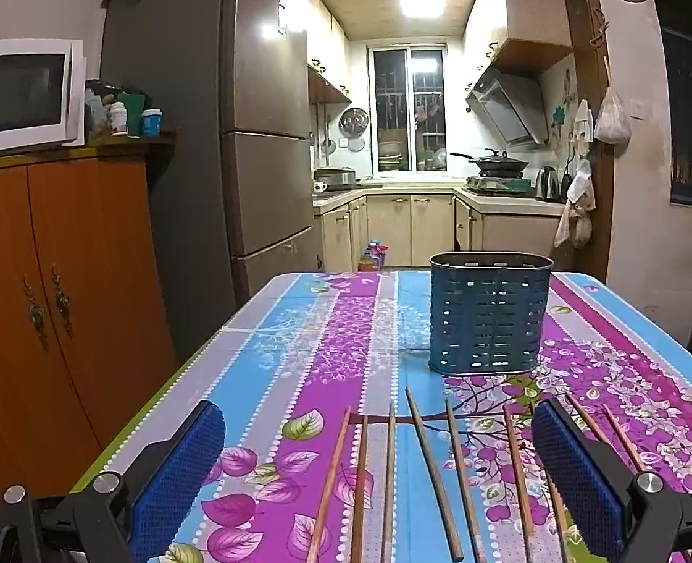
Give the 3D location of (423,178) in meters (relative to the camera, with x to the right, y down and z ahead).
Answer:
(0.770, -1.039, 3.671)

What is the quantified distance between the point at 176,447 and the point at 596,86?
1.92 meters

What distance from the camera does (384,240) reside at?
11.254ft

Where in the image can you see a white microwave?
(7,94)

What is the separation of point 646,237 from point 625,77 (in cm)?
76.5

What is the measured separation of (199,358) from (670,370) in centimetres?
70.3

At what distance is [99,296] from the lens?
0.80 m

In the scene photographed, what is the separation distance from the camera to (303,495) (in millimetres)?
291

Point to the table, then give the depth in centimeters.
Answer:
(266, 364), 52.1 centimeters

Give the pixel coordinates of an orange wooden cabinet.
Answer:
[26,295]

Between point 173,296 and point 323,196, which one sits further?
point 323,196

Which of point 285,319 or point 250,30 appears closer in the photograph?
point 285,319

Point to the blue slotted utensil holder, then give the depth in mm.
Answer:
(487, 314), 429 mm

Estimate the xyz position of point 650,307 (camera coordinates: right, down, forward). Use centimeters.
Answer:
(152.2, 12.2, 146.0)

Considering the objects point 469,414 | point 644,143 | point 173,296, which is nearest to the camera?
point 469,414

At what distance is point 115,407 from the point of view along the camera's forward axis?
81.8cm

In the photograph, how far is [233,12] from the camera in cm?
85.3

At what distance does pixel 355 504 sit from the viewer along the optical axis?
27.8 centimetres

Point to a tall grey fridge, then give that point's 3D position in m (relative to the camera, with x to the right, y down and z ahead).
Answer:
(229, 116), at (-0.326, -0.453, 0.947)

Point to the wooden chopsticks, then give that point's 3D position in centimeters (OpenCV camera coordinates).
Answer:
(438, 492), at (7.6, 17.9, 28.0)

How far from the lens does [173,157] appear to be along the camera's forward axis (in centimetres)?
102.5

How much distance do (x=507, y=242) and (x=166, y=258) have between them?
60.85 inches

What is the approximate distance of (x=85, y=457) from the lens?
68.1cm
